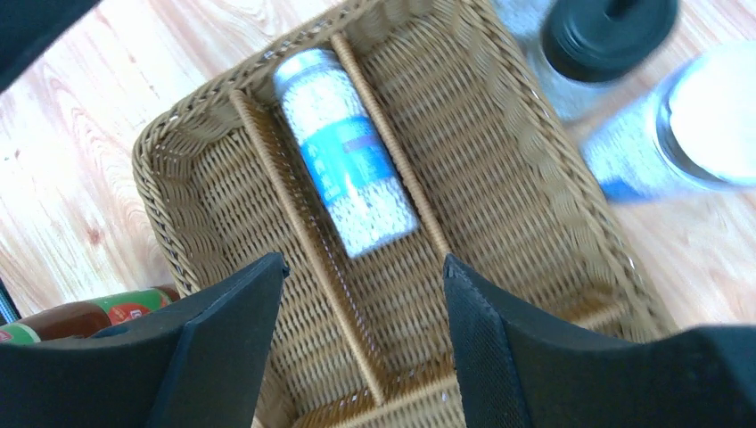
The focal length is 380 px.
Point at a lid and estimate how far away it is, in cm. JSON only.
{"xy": [602, 35], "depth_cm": 20.1}
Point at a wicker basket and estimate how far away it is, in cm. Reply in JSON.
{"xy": [510, 204], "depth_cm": 30.4}
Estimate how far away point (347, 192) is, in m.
0.269
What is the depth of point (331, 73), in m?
0.282
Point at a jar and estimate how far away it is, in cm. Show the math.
Pixel: (342, 149)
Edge pixels: (306, 164), (377, 132)
Size in pixels = sqrt((377 - 306)**2 + (164 - 132)**2) = 78 px
Physical size ~ 5.7 cm
Distance = focal length * physical size / size in pixels = 380 * 5.7 / 78 = 27.8 cm
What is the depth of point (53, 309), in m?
0.257
